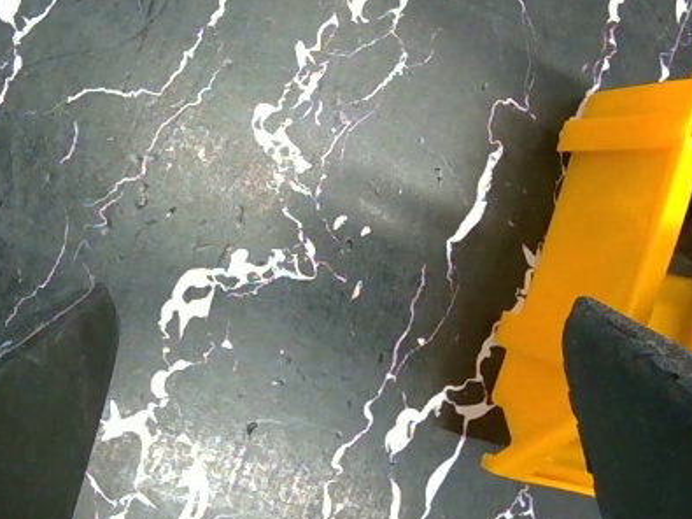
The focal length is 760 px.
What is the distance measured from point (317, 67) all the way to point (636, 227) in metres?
0.135

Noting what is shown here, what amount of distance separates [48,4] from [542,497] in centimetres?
29.1

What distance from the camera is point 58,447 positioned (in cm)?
12.3

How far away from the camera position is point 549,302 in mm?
314

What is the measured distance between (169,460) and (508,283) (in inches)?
6.30

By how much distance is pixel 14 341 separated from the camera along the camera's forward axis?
114 mm

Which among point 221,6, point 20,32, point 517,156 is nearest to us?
point 20,32

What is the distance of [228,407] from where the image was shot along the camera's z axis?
0.295 m

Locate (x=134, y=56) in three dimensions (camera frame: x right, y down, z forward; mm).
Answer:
(-77, -73, 271)

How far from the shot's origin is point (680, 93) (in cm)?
27.5

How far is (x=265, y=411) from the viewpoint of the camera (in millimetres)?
300

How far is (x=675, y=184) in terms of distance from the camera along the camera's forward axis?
0.868ft

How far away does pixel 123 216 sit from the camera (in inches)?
10.80

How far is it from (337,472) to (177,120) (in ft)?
0.505

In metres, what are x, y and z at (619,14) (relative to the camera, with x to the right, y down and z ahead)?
(0.128, -0.114, 0.347)

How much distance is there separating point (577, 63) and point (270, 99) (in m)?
0.146

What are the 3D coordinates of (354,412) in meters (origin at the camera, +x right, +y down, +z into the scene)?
(0.004, 0.062, 0.314)

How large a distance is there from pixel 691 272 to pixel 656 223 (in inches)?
4.31

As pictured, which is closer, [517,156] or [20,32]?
[20,32]

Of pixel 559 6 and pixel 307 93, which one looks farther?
pixel 559 6

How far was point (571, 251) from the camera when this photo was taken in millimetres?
313

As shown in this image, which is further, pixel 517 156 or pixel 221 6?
pixel 517 156

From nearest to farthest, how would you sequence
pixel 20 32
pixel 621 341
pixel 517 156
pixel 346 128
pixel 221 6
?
1. pixel 621 341
2. pixel 20 32
3. pixel 221 6
4. pixel 346 128
5. pixel 517 156
